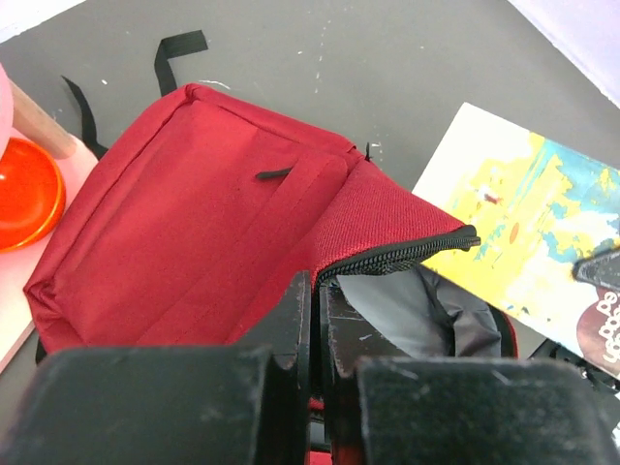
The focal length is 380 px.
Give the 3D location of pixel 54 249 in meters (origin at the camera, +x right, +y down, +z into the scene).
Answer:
(-0.249, 0.016, 0.358)

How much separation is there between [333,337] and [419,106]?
48.5 cm

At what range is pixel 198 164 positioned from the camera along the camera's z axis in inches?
14.94

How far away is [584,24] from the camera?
21.50 inches

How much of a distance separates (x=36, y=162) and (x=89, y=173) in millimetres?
58

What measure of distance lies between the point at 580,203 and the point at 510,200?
47 mm

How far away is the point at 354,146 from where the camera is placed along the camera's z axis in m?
0.446

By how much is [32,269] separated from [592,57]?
773 mm

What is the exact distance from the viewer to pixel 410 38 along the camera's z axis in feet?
1.749

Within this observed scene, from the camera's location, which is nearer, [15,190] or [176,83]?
[15,190]

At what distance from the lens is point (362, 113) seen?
1.624 ft

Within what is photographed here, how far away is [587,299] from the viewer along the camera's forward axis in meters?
0.270

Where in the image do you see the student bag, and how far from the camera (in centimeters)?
[184, 223], 37.3 centimeters

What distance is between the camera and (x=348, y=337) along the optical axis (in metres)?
0.084

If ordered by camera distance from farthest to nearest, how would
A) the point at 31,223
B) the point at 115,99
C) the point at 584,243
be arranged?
the point at 115,99 → the point at 31,223 → the point at 584,243

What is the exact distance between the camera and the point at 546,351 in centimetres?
44.2

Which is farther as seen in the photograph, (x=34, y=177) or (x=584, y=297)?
(x=34, y=177)

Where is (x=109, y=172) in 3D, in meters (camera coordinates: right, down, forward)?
(-0.204, -0.060, 0.374)
